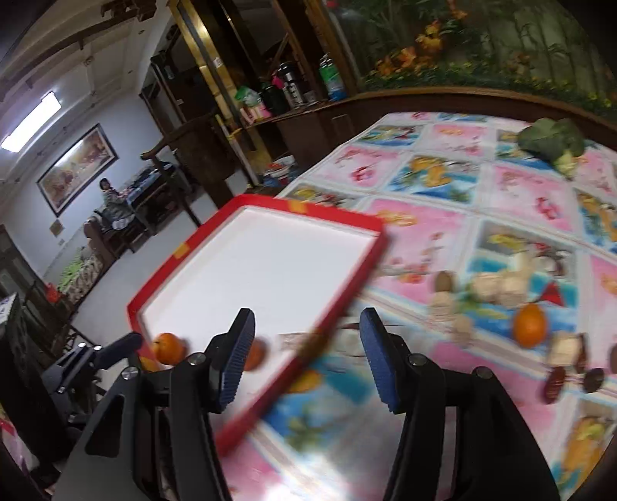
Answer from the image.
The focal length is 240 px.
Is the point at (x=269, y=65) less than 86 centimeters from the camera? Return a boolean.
False
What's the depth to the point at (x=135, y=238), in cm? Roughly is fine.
~315 centimeters.
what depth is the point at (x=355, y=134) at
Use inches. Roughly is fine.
~53 inches.
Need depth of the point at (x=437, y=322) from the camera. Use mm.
~156 millimeters.
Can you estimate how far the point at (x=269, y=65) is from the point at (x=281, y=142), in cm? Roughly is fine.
~78 centimeters.
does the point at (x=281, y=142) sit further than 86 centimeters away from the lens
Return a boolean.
True
